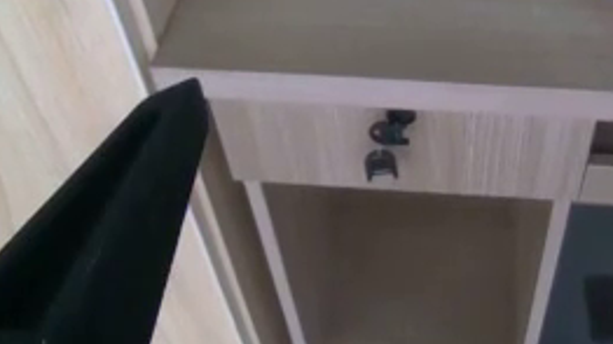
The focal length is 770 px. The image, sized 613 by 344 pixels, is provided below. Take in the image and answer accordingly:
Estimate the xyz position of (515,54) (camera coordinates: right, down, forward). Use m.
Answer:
(0.150, -0.083, 0.533)

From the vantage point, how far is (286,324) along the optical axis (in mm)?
950

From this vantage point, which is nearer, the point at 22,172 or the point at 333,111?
the point at 333,111

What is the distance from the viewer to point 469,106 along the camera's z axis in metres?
0.529

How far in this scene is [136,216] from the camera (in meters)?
0.105

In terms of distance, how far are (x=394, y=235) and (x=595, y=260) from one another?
0.322m

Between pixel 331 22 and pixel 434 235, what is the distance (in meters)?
0.576

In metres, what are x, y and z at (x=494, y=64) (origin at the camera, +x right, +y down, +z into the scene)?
(0.133, -0.075, 0.528)

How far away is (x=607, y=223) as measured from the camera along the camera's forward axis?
117.0 centimetres

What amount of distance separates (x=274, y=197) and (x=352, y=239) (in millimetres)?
375

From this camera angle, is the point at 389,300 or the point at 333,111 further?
the point at 389,300

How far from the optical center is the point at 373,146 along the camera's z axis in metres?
0.590

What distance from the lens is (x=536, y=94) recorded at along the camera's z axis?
51.4 cm

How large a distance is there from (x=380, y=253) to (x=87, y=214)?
3.247ft

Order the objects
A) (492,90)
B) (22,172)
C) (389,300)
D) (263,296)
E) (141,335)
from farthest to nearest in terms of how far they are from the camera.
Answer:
(389,300)
(263,296)
(22,172)
(492,90)
(141,335)

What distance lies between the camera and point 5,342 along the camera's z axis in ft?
0.279

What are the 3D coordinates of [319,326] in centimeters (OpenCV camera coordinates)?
(2.0, 19.3, 97.5)

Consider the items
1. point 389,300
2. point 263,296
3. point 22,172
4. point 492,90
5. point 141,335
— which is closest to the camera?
point 141,335

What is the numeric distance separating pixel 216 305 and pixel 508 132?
1.234 feet

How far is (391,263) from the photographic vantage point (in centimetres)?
106.7

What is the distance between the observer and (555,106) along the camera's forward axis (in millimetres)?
517

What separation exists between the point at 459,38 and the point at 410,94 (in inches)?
2.36

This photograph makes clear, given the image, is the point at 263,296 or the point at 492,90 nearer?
the point at 492,90
